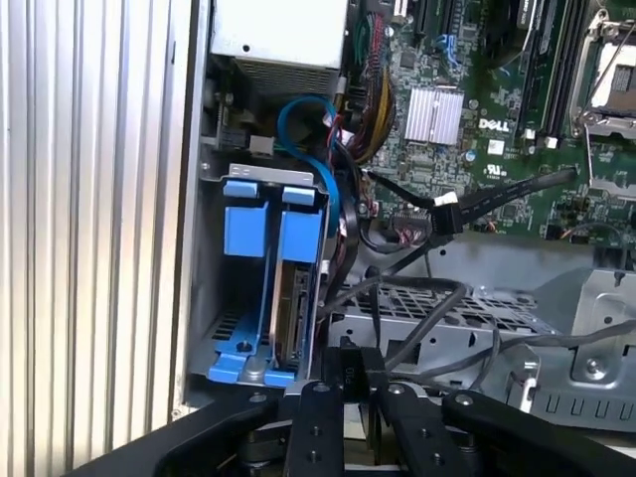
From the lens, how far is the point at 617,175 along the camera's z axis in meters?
0.339

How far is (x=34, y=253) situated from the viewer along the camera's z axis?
363 mm

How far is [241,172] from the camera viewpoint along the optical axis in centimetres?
20.3

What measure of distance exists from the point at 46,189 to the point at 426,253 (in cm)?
34.5

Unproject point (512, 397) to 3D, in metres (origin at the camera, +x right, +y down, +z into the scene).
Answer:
(0.118, 0.094, 0.237)

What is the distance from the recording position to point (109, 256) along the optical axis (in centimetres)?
36.4

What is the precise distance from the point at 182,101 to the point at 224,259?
0.157 metres

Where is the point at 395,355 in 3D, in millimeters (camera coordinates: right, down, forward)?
(54, 79, 276)

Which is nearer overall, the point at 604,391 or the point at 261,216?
the point at 261,216

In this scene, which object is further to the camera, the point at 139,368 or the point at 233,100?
the point at 139,368

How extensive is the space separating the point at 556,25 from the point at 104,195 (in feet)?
1.311

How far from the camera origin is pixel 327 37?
0.184 metres

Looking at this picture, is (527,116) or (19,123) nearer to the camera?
(527,116)

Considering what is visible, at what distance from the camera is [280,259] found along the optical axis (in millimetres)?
214

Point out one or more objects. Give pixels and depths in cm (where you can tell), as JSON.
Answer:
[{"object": "blue cable", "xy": [297, 108]}, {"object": "green motherboard", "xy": [476, 88], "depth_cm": 32.5}, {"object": "perforated metal panel", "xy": [448, 309]}]

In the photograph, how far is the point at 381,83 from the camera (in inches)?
9.86

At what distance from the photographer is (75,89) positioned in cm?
34.0

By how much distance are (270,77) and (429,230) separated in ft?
0.628
